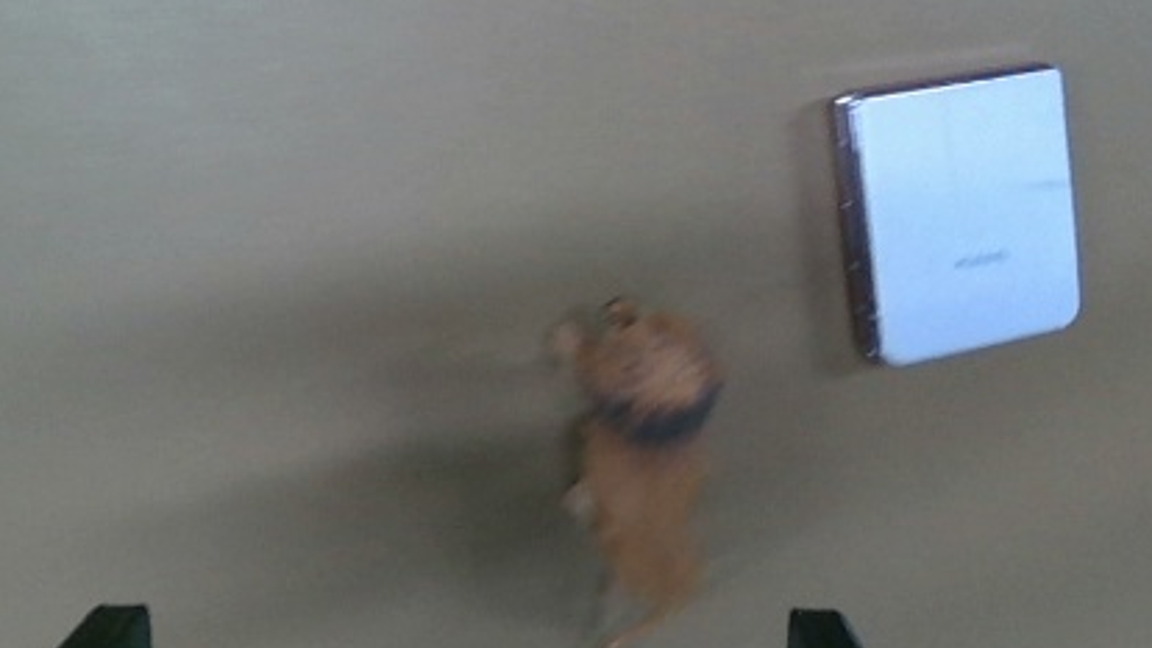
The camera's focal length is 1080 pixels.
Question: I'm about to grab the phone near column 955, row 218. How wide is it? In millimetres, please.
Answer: I'd estimate 76 millimetres.

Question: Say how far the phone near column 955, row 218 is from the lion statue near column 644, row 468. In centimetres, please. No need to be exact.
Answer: 13 centimetres or so.

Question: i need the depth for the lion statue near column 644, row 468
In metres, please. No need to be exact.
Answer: Its depth is about 0.29 metres.

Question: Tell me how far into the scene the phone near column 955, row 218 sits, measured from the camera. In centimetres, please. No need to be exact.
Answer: Approximately 33 centimetres.

